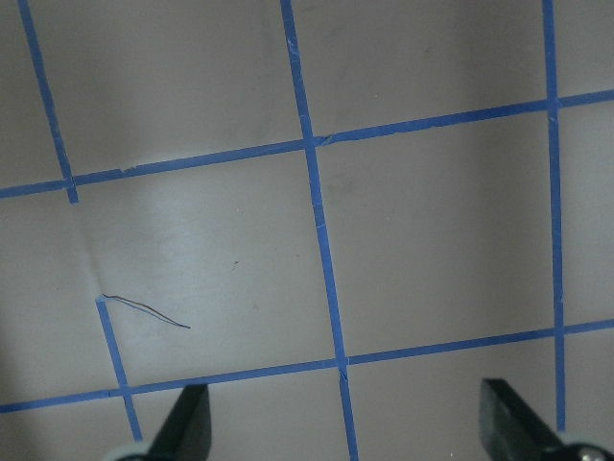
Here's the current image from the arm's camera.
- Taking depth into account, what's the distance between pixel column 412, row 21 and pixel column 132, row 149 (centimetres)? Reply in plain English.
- It's about 29.5 centimetres.
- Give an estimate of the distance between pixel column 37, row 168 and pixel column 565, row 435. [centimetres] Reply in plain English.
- About 64.8 centimetres.
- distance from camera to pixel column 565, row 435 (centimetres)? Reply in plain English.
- Roughly 51.4 centimetres from the viewpoint.
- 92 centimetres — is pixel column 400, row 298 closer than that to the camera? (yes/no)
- yes
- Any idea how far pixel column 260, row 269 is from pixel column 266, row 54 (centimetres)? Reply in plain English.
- About 21.3 centimetres.
